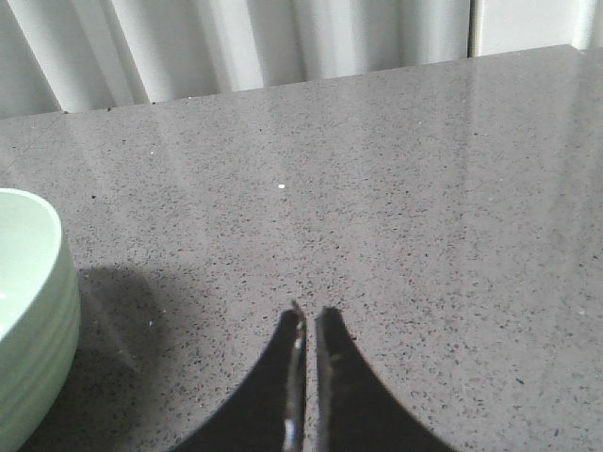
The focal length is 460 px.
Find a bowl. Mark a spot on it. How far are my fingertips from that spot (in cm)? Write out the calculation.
Where the fingertips would meet: at (307, 341), depth ≈ 11.7 cm
Bowl: at (42, 369), depth ≈ 20.7 cm
Ahead = object depth - fingertip depth = 20.7 - 11.7 = 9.0 cm
Right of the fingertips ≈ -11.8 cm
Down from the fingertips ≈ 3.7 cm
Straight-line distance = √(ahead² + right² + down²) = √(9.0² + (-11.8)² + 3.7²) = 15.3 cm
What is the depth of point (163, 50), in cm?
60.8
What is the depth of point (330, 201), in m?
0.388
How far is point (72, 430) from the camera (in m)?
0.250
